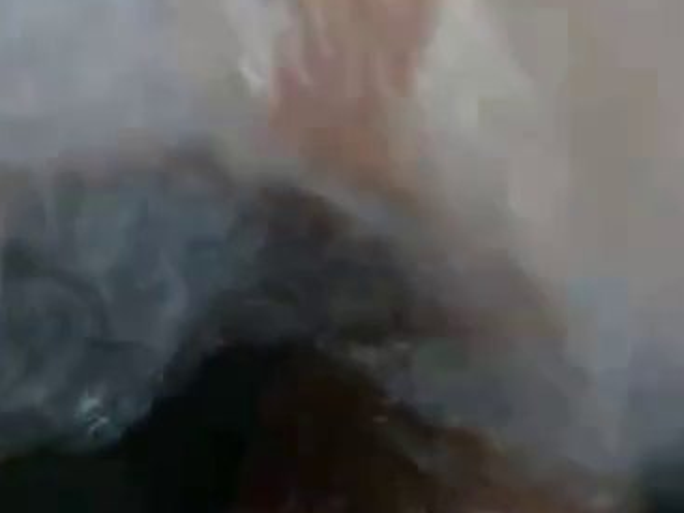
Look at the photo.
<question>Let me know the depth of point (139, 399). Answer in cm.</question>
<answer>7.0 centimetres</answer>
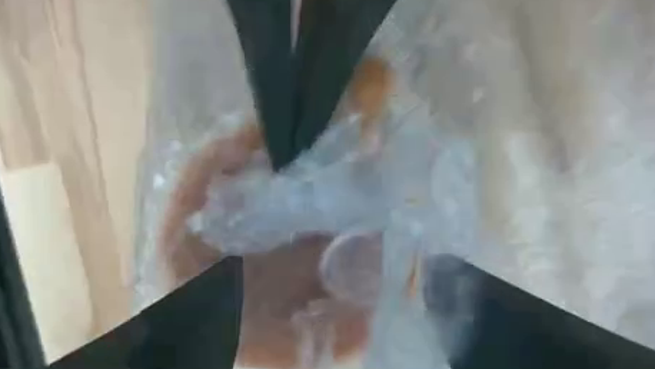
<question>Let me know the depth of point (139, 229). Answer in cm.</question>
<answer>25.6 centimetres</answer>
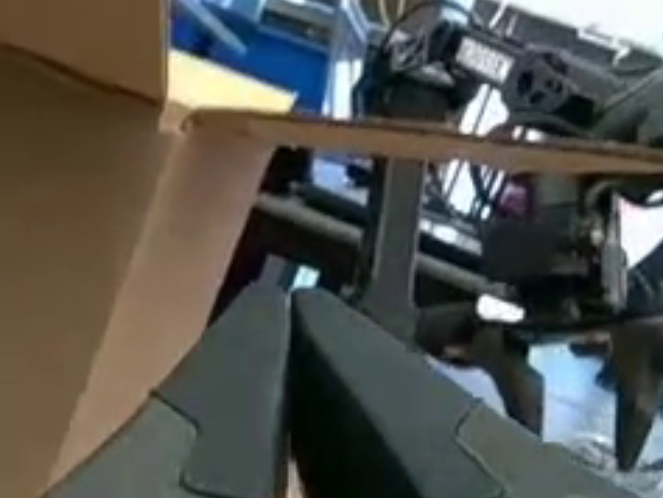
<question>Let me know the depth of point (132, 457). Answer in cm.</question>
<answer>6.5 centimetres</answer>
